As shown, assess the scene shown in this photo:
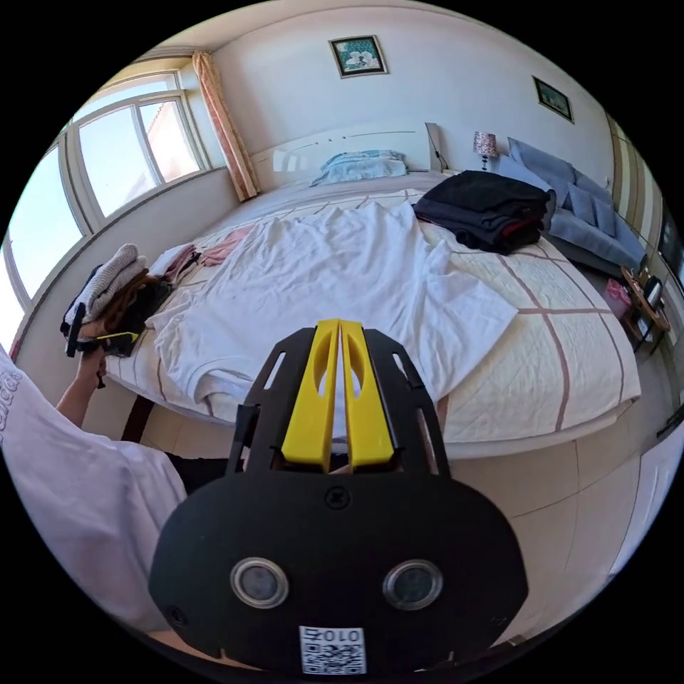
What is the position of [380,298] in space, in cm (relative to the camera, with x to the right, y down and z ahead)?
(6.0, -7.7, 29.6)

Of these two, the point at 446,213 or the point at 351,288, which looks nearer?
the point at 351,288

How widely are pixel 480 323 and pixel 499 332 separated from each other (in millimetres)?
28

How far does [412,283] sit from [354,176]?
5.272 ft

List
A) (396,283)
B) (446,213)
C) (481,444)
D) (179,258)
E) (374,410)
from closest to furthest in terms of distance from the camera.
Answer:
(374,410), (481,444), (396,283), (446,213), (179,258)

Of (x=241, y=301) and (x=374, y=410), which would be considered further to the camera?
(x=241, y=301)

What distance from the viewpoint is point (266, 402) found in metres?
0.074

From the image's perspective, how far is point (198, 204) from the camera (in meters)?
1.177

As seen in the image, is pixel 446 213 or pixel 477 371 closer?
pixel 477 371

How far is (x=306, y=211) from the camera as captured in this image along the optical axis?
783mm

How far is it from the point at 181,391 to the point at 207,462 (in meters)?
0.154

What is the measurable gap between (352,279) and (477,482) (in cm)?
80.0

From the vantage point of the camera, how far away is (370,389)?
0.264 ft

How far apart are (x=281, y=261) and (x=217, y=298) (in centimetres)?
18.1

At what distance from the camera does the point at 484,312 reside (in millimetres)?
231

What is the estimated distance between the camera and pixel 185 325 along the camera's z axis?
0.391 metres

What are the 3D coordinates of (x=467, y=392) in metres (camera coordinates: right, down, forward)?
(0.148, 0.050, 0.204)

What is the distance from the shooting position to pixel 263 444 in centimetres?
6.1

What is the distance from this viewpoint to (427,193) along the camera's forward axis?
47.8 cm

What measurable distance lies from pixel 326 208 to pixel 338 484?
95.4cm

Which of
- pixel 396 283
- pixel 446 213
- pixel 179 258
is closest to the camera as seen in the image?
pixel 396 283

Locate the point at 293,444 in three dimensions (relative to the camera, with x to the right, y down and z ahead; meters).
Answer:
(-0.016, 0.032, 0.062)

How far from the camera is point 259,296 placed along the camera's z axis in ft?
1.231
